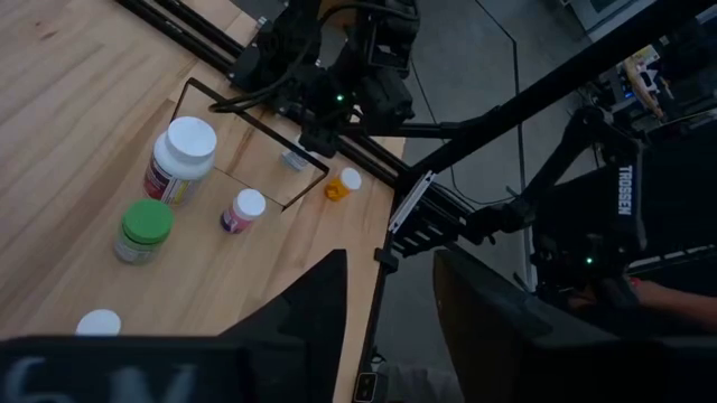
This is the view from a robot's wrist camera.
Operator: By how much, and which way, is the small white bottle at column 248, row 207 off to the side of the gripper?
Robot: Should be 15.7 cm to the left.
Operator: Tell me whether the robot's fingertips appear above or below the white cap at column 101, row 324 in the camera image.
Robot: In the camera image, the robot's fingertips are above the white cap at column 101, row 324.
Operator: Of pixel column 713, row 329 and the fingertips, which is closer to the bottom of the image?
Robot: Pixel column 713, row 329 is nearer the bottom of the image than the fingertips.
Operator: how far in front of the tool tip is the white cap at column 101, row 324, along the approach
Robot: 18.3 cm or so.
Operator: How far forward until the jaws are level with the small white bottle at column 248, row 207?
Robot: About 34.2 cm along the axis.
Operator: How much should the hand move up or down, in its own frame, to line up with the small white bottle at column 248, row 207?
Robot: The gripper's vertical error to the small white bottle at column 248, row 207, expressed in its own frame, is 10.7 cm down.
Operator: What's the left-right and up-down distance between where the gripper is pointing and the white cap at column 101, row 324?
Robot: Move the gripper 25.6 cm to the left and 16.6 cm down.
